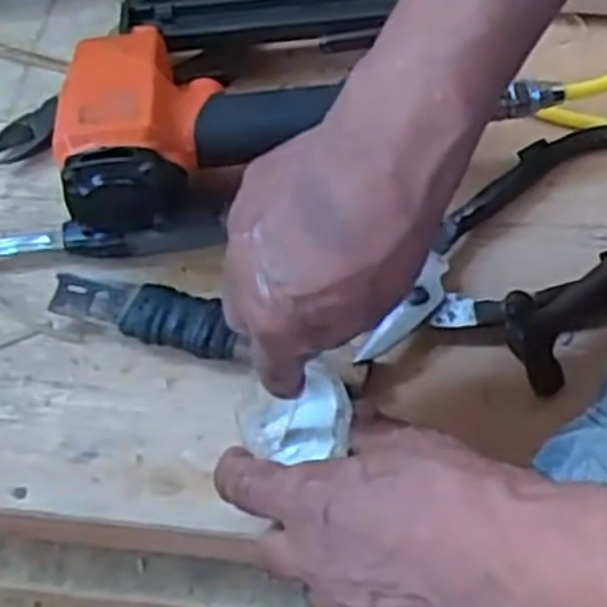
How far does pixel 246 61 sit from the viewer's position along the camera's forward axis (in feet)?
1.785

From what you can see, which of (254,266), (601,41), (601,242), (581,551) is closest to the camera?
(581,551)

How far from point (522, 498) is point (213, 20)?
1.097 ft

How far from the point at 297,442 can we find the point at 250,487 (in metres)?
0.061

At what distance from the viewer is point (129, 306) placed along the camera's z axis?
0.467m

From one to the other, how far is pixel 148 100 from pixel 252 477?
18.7 centimetres

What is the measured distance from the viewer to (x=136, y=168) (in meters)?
0.437

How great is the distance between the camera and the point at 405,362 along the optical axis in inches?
18.35

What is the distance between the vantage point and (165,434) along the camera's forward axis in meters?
0.457

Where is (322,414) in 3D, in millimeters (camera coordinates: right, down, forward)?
(9, 51, 444)

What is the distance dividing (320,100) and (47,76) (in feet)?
0.623

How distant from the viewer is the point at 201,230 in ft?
1.597

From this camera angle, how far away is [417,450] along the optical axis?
0.343m

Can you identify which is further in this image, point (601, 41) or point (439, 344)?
point (601, 41)

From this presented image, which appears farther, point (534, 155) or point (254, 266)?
point (534, 155)

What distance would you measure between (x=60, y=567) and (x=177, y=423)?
105 millimetres

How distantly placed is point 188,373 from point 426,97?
0.706 feet

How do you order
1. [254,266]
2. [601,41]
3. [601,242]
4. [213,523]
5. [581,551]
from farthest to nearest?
[601,41]
[601,242]
[213,523]
[254,266]
[581,551]

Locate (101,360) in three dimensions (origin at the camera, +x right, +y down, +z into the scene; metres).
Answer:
(-0.100, 0.027, 0.475)

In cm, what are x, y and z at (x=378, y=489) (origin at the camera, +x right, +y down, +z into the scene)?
(2.7, 6.5, 33.9)

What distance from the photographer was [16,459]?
17.99 inches

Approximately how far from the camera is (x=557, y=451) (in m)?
0.385
